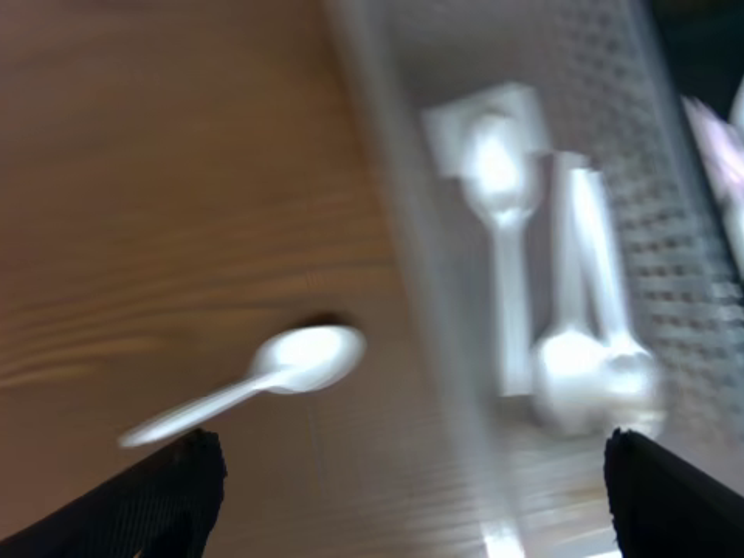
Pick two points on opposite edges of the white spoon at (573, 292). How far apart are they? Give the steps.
Actual size ~ 17.0 cm
Edges: (568, 434), (578, 156)
Size in pixels = sqrt((578 - 568)**2 + (434 - 156)**2) = 278 px
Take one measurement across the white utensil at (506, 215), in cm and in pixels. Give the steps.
Actual size ~ 14.3 cm
Edges: (487, 114), (530, 343)
Size in pixels = sqrt((530 - 487)**2 + (343 - 114)**2) = 233 px
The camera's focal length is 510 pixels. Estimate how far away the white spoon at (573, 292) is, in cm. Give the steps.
Depth = focal length * actual size / size in pixels = 510 * 17.0 / 278 = 31.2 cm
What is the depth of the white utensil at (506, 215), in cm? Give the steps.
Depth = focal length * actual size / size in pixels = 510 * 14.3 / 233 = 31.3 cm
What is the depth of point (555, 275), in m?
0.308
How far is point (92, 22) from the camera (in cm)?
33.7
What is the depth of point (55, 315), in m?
0.341
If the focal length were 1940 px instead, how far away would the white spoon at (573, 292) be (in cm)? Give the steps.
Depth = focal length * actual size / size in pixels = 1940 * 17.0 / 278 = 118.6 cm
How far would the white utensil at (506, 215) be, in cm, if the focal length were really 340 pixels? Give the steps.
Depth = focal length * actual size / size in pixels = 340 * 14.3 / 233 = 20.9 cm
